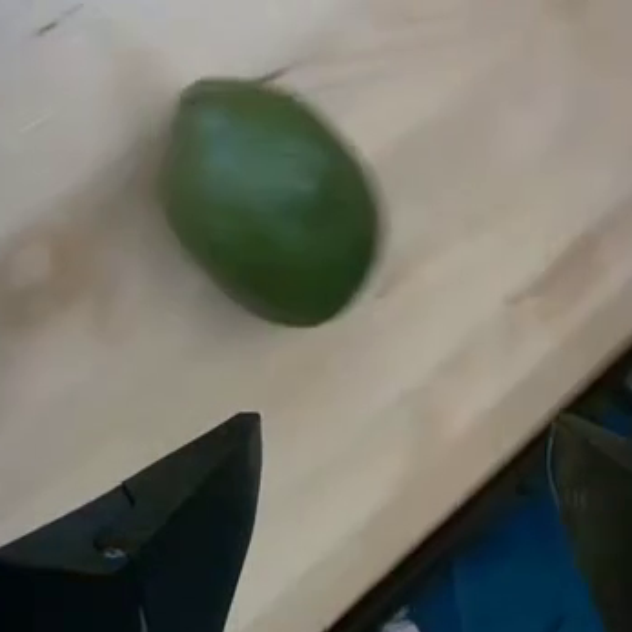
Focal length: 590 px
Input: Is the avocado left or right of the gripper, and by how much, in mm? Answer in JSON. Positive means left.
Output: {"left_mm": 25}
Input: Is the gripper going to be short of the avocado even after moving 100 millimeters in the direction it points? Answer in JSON.
Output: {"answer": false}
